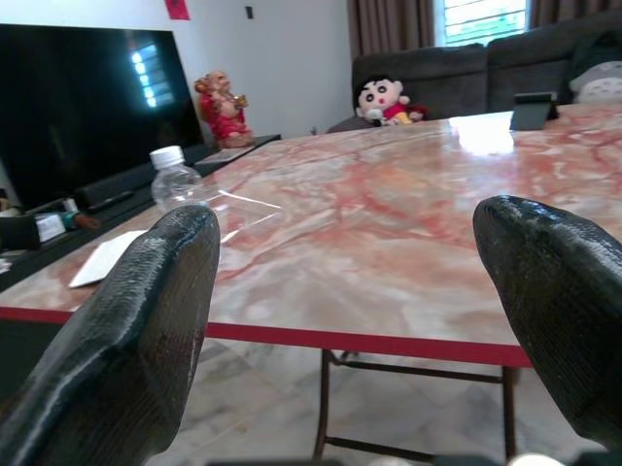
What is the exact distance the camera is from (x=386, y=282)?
1.173 feet

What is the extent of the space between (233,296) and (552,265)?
0.341 m

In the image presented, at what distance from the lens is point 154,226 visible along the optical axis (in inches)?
3.16

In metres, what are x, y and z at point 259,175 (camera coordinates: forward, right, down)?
(0.832, -0.093, -0.112)

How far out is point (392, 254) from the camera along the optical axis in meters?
0.405

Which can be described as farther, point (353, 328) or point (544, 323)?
point (353, 328)

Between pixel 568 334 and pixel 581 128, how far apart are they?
82.9 cm

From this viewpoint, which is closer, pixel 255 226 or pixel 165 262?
pixel 165 262

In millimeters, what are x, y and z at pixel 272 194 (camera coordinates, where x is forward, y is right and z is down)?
(679, -54, -58)

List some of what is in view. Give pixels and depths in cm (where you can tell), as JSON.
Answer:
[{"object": "bottle", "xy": [178, 178], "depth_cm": 42.6}, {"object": "television", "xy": [87, 107]}]

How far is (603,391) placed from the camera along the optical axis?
0.205 ft

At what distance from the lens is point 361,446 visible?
2.798 ft

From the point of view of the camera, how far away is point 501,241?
8.8 centimetres

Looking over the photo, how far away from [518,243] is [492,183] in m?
0.510

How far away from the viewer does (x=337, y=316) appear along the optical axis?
32.7 centimetres

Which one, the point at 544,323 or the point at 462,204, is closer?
the point at 544,323

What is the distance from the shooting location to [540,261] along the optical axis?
0.073m

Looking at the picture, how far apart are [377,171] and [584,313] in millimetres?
644
